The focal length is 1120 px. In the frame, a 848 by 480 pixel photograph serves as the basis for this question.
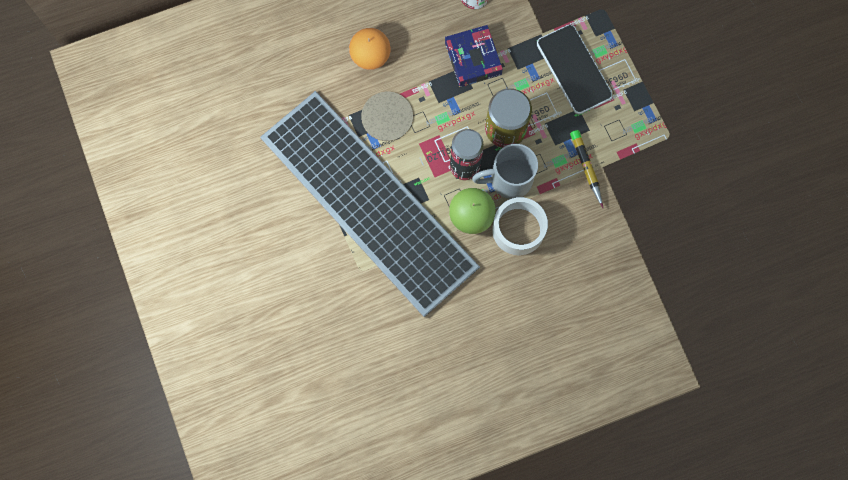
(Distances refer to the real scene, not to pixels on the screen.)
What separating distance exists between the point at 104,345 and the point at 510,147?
1280 mm

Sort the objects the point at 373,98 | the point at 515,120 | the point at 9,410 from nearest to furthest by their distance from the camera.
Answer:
the point at 515,120, the point at 373,98, the point at 9,410

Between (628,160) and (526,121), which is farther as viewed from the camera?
(628,160)

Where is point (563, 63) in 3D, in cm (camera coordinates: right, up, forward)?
(25.2, 31.9, 201.4)

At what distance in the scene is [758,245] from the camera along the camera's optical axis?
9.030 feet

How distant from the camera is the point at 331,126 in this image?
197.7 cm

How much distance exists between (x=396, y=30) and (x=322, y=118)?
218 mm

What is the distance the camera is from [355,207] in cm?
194.4

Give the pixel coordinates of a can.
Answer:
(466,154)

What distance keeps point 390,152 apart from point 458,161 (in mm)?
164

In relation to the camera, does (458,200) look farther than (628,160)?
No

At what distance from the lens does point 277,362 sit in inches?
74.81

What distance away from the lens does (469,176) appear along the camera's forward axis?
1948 millimetres

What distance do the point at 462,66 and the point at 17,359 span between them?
1.392 meters

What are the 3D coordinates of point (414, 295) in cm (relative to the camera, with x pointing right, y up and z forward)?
(-1.6, -9.5, 190.9)

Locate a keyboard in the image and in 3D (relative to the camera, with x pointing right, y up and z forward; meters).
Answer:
[370, 203], at (-0.093, 0.064, 1.949)

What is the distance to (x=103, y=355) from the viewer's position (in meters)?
2.687

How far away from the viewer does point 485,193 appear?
1.907m

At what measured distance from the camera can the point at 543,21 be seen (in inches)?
113.57
